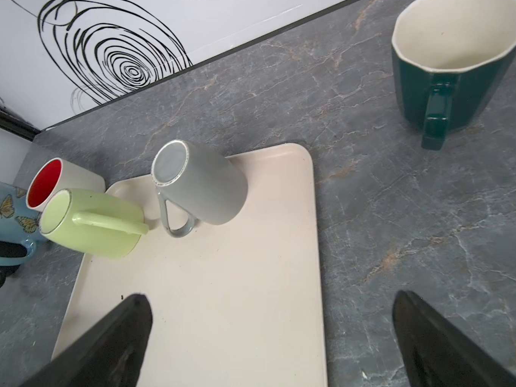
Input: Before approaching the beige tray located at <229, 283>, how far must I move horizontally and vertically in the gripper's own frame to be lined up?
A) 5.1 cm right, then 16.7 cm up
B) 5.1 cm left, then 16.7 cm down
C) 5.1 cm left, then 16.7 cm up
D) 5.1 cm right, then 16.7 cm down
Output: B
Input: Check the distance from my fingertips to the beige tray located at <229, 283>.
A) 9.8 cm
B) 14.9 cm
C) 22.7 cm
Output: C
